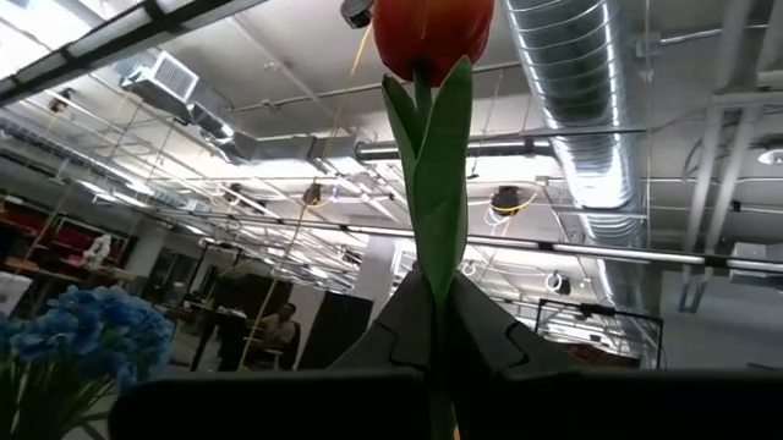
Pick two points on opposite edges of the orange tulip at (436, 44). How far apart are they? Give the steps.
Real size ≈ 3.2 cm
Edge pixels: (376, 44), (486, 44)
Size in pixels = 486 − 376 = 110 px
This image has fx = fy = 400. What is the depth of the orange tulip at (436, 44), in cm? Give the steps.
Distance from the camera = focal length × real size / size in pixels = 400 × 3.2 / 110 = 11.6 cm
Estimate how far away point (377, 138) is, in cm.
407.4
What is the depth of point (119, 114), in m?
4.440
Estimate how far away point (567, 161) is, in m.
3.072
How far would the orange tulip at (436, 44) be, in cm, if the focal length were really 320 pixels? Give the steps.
Distance from the camera = focal length × real size / size in pixels = 320 × 3.2 / 110 = 9.3 cm
